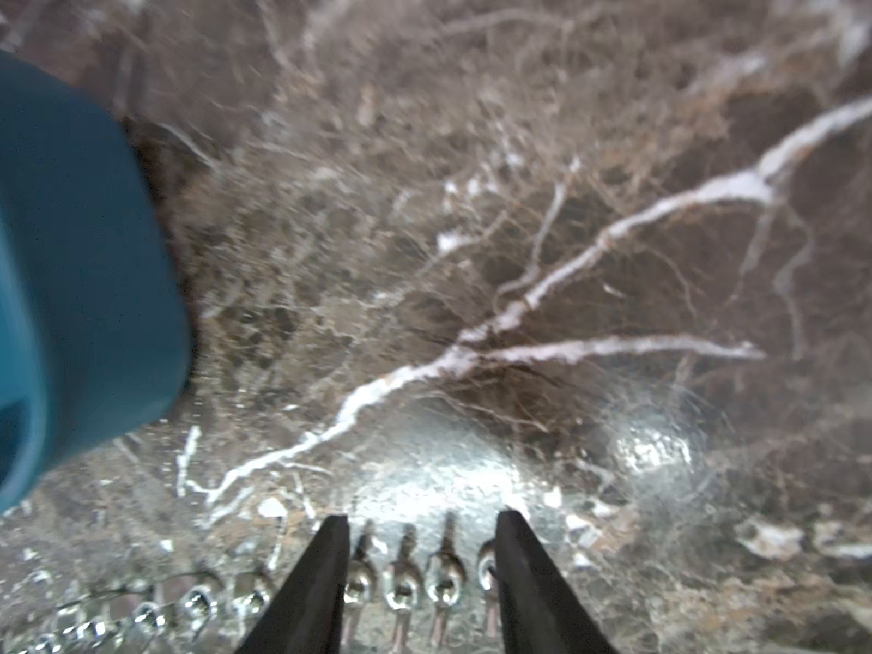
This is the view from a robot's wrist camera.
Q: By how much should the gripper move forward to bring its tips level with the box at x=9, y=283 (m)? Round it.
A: 0.03
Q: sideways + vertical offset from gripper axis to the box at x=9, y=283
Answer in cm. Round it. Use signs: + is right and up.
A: -11, 5
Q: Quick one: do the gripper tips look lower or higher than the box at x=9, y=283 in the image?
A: lower
